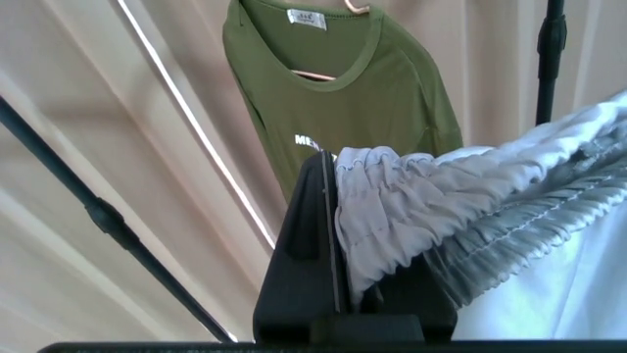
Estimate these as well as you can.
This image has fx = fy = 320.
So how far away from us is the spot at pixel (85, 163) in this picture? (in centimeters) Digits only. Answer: 59.7
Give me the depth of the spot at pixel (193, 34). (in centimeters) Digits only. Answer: 51.6
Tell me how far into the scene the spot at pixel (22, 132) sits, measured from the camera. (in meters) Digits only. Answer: 0.379
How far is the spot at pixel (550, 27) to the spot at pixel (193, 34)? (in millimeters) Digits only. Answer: 506
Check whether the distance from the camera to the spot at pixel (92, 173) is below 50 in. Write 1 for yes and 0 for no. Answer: 1
